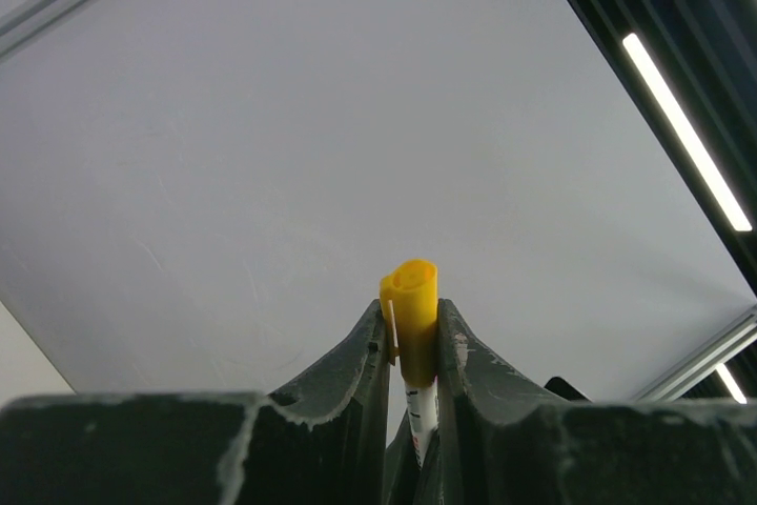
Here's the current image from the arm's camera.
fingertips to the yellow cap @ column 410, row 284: 31 millimetres.
